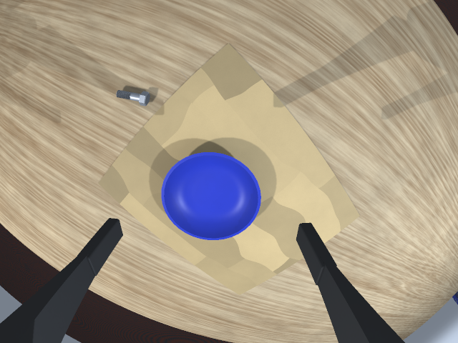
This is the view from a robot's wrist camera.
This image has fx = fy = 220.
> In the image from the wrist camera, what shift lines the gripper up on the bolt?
7.8 centimeters to the left and 7.5 centimeters up
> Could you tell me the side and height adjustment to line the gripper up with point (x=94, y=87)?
13.2 centimeters to the left and 9.1 centimeters up
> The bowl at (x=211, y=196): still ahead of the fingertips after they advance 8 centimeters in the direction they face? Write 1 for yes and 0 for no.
1
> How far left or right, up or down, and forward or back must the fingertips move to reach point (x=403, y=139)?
23.6 centimeters to the right, 3.7 centimeters up and 11.6 centimeters forward
